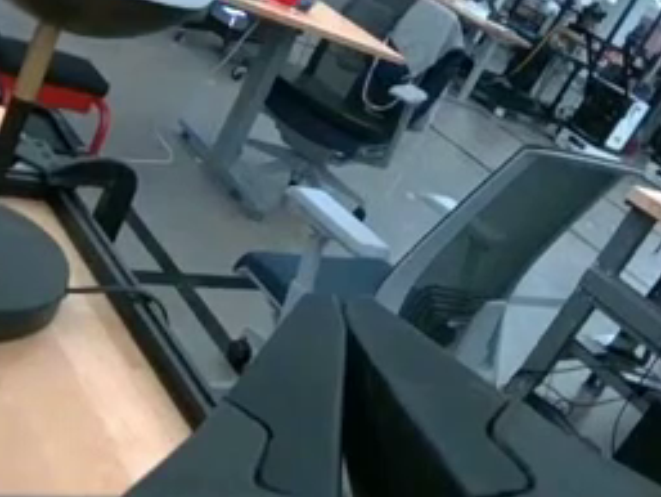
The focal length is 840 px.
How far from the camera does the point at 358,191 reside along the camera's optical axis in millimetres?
3575

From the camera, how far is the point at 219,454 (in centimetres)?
6.4

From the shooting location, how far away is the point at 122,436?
526 mm

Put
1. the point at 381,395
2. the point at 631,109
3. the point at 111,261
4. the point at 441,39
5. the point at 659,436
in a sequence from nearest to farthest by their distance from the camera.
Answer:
the point at 381,395 → the point at 111,261 → the point at 659,436 → the point at 441,39 → the point at 631,109

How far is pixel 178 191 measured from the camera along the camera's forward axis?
2994mm

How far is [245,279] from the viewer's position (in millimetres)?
2680

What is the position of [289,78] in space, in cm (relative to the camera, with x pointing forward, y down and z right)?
(335.4, -69.7, -17.5)

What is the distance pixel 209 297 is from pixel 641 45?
388.9 centimetres

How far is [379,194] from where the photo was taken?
3655mm

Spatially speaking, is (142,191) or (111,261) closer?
(111,261)

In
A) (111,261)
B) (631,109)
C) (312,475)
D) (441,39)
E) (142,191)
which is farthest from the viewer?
(631,109)

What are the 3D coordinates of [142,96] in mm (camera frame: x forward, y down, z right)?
(3668, -690, -859)

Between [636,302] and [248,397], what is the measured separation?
2.73 metres

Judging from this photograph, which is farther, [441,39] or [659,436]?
[441,39]

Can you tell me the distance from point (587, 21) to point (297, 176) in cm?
278.5

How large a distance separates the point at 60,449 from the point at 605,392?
2788 millimetres

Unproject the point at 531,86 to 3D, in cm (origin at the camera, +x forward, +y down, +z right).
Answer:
(549.0, -106.7, 129.5)

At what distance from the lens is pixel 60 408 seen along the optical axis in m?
0.52

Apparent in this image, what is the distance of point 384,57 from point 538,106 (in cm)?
266.6

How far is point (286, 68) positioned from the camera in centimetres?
340.4

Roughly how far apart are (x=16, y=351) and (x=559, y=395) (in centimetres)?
270.0

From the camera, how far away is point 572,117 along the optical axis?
17.907 ft

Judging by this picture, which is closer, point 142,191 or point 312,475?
point 312,475
